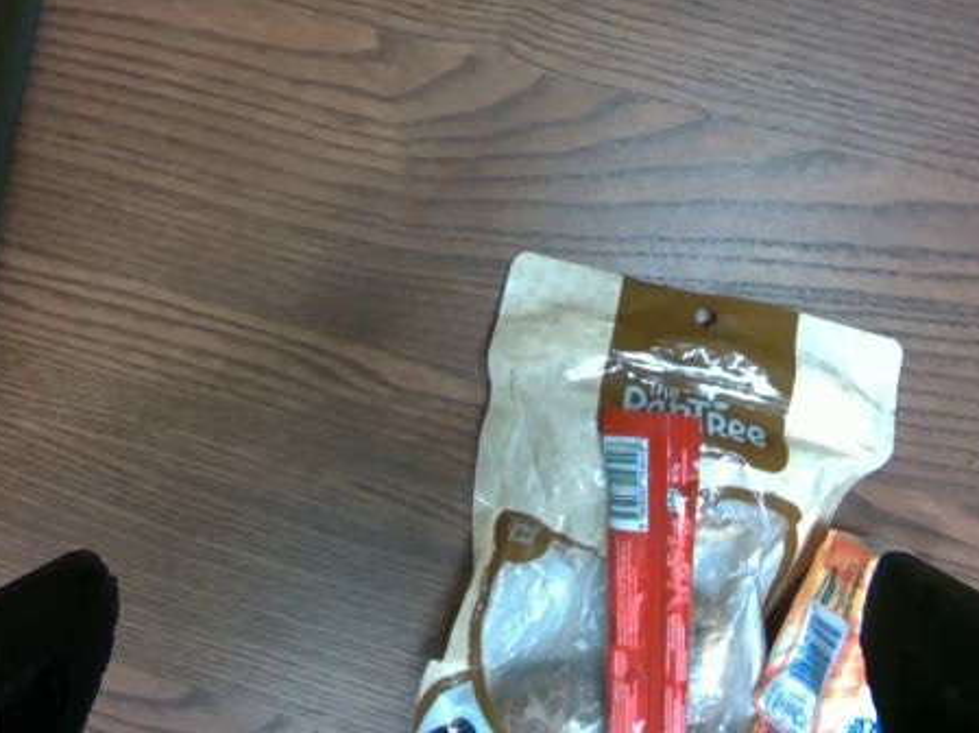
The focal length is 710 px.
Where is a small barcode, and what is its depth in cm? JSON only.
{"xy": [629, 450], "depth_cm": 24.9}
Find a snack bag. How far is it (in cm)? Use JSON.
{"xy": [609, 341], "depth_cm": 26.5}
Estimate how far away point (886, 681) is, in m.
0.083
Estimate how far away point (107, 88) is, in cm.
28.7
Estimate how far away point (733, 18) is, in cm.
27.0
